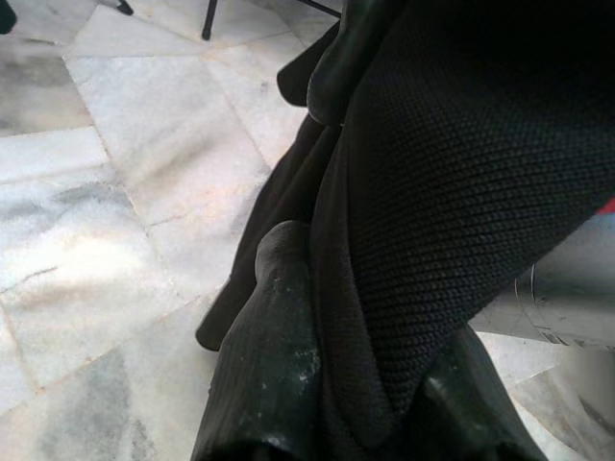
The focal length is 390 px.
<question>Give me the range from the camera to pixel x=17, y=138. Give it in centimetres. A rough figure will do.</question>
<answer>approx. 82 cm</answer>
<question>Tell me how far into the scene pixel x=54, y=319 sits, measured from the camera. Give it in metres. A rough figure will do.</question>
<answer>approx. 0.68 m</answer>
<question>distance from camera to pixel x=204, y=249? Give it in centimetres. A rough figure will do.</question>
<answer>approx. 80 cm</answer>
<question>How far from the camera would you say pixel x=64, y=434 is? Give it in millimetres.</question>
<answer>approx. 611 mm</answer>
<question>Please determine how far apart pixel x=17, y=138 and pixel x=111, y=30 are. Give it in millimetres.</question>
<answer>approx. 393 mm</answer>
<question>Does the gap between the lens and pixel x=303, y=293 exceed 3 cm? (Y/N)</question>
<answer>Y</answer>
